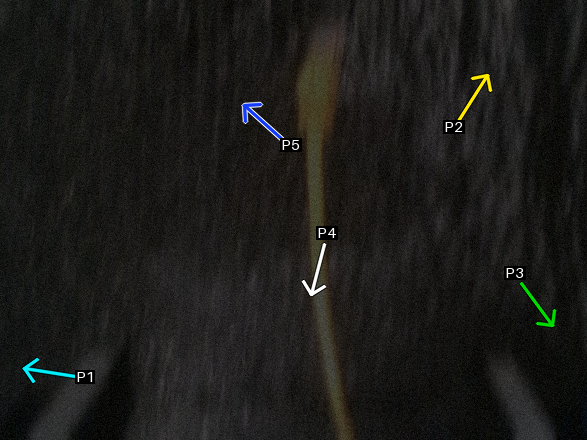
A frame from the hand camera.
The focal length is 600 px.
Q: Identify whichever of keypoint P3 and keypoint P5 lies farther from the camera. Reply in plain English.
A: Measured from the camera, the farther of keypoint P3 and keypoint P5 is keypoint P3.
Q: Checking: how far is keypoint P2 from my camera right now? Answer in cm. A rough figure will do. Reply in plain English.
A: In this image, the depth of keypoint P2 is roughly 22 centimeters.
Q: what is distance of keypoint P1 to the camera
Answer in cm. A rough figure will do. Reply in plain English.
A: The distance between the camera and keypoint P1 comes out to 24 centimeters.
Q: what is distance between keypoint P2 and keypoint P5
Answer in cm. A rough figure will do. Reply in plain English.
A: Keypoint P2 and keypoint P5 are 9 centimeters apart.
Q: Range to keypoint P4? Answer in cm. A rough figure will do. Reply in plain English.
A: The distance between the camera and keypoint P4 comes out to 25 centimeters.
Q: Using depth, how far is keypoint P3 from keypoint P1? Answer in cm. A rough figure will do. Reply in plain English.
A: Measured point to point, keypoint P3 and keypoint P1 are 22 centimeters apart.
